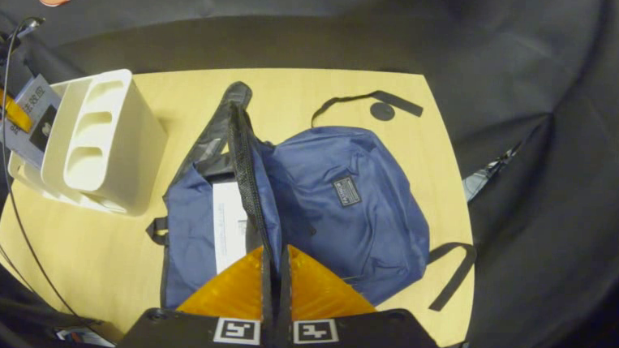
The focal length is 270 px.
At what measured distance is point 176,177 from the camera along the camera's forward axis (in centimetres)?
43.9

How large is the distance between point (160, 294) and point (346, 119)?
1.649 feet

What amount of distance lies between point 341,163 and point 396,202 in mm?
107

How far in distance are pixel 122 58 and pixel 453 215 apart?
3.053 feet

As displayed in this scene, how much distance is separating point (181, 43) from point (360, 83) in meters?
0.457

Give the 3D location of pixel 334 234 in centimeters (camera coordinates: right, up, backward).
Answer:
(3.7, -9.7, -36.0)

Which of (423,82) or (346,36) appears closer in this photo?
(346,36)

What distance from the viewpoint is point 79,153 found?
30.1 centimetres

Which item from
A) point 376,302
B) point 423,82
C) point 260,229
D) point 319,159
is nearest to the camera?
point 260,229

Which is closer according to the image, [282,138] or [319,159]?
[319,159]

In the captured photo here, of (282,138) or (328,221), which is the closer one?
(328,221)

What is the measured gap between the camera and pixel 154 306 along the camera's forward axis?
0.317m

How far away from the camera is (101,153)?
312 millimetres

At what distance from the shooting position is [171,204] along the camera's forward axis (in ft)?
1.266

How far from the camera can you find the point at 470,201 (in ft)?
3.116

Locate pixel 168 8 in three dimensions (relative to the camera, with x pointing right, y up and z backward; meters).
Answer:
(-0.314, 0.417, -0.408)

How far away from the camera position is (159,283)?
33.8cm

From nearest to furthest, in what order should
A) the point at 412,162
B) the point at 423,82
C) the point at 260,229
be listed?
1. the point at 260,229
2. the point at 412,162
3. the point at 423,82

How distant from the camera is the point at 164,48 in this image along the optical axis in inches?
20.37

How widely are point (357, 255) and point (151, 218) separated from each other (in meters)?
0.348

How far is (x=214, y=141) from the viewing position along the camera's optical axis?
0.480m

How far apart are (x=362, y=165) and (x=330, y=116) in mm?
175

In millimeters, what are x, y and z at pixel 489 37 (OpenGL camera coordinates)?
(398, 298, -376)
